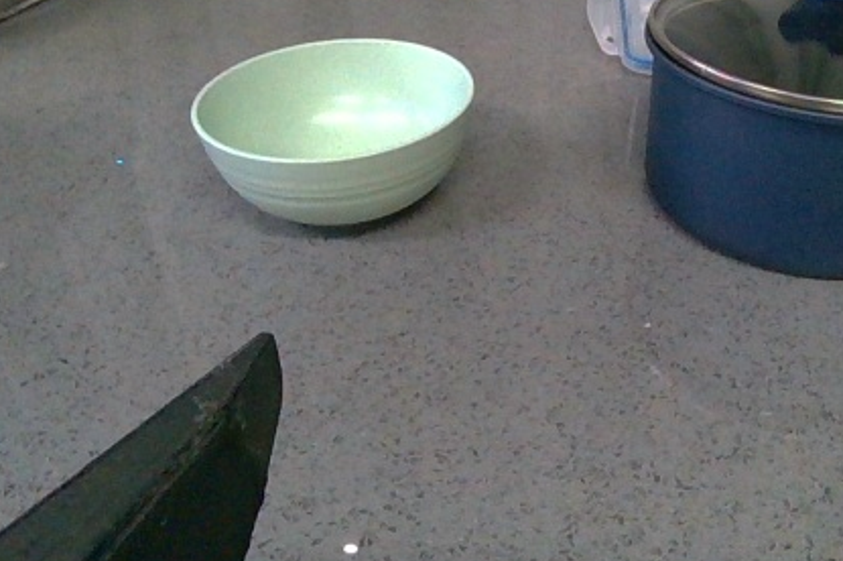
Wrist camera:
how far sideways is the green bowl at (334, 133) from the tool tip
11.9 cm left
I'd like the distance from the camera to the green bowl at (334, 133).
roughly 45.0 cm
